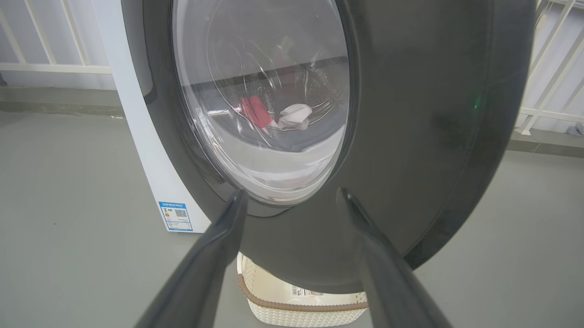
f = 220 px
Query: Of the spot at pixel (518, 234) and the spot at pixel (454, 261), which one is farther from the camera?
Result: spot at pixel (518, 234)
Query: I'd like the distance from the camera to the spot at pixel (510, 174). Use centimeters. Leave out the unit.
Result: 114.2
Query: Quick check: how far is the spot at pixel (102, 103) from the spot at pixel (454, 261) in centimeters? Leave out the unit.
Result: 187.7
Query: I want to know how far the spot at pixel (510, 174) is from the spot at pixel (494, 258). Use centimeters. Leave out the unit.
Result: 73.4
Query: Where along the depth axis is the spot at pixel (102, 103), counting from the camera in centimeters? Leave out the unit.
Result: 126.9
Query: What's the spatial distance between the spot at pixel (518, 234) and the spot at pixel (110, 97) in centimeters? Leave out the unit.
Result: 216.9
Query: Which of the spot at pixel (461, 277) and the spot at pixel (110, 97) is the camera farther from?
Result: spot at pixel (110, 97)
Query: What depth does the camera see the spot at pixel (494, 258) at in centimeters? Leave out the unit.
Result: 69.4
